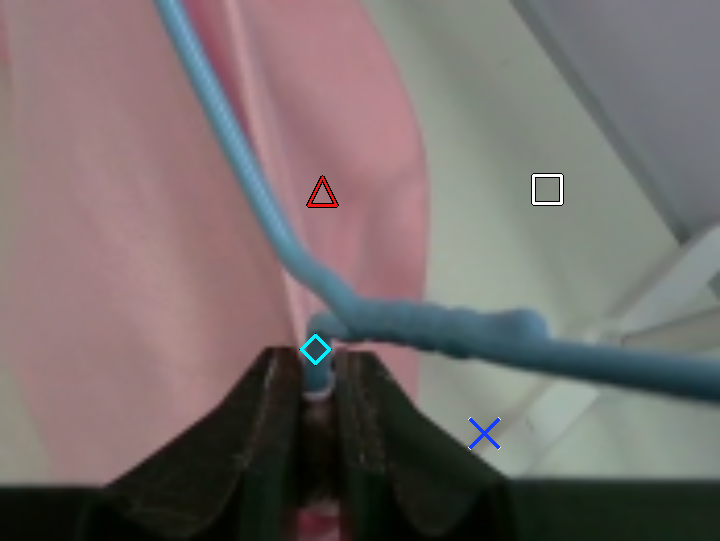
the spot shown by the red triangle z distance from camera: 45.2 cm
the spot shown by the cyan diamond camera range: 13.0 cm
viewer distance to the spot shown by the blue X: 50.5 cm
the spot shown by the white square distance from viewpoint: 58.5 cm
